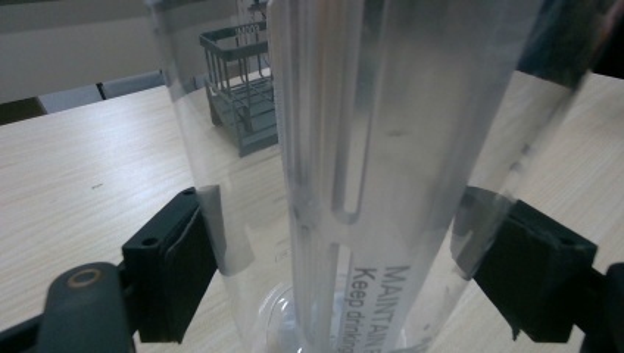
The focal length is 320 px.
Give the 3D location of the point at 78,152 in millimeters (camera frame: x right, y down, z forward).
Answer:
(-241, -26, 327)

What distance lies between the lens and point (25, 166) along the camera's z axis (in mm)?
306

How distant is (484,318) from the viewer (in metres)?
0.18

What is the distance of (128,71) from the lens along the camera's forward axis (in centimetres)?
143.4

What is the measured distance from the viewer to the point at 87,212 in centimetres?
25.6

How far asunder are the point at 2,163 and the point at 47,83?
1316 mm

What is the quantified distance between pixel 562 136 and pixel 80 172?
19.14 inches

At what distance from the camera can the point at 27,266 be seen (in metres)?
0.21

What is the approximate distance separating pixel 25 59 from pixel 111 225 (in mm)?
1461

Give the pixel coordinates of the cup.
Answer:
[368,183]

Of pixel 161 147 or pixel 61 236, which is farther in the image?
pixel 161 147

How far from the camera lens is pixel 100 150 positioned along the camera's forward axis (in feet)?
1.08

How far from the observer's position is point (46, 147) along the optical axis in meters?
0.34

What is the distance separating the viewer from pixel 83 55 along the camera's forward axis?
131.7 cm

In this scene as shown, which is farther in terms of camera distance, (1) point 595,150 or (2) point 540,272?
(1) point 595,150

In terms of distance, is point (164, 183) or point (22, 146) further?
point (22, 146)

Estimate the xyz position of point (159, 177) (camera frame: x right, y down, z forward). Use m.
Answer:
(-0.140, 0.000, 0.293)

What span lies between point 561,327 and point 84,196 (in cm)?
32.3
